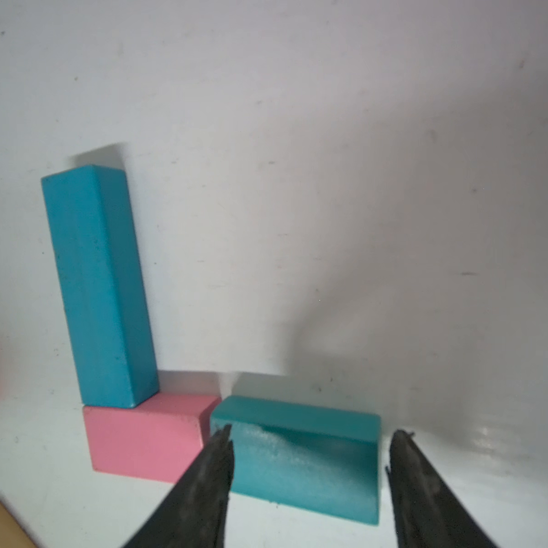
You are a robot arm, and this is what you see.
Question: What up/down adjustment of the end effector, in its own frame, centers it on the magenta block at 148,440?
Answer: down: 2.1 centimetres

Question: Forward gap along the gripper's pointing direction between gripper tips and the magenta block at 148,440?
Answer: 1.8 centimetres

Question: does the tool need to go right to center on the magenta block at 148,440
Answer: nope

